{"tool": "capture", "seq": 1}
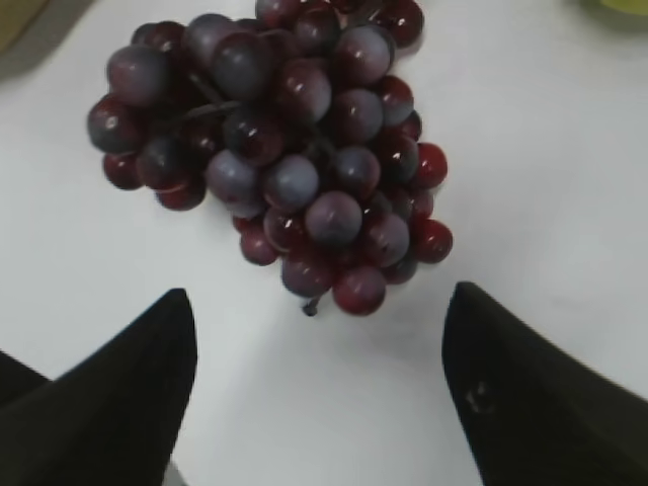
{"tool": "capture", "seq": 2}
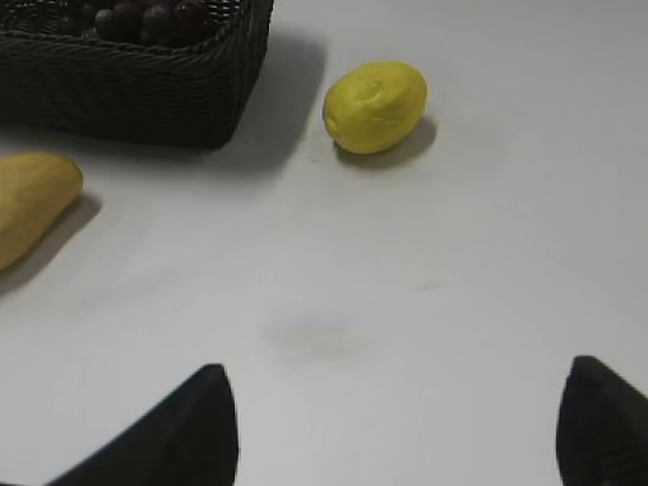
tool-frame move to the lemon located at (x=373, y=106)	Left: 0.013 meters, up: 0.005 meters, forward: 0.349 meters
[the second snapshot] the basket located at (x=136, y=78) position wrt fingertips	Left: 0.161 meters, up: 0.026 meters, forward: 0.321 meters
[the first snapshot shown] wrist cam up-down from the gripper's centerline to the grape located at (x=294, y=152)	Up: 0.032 meters
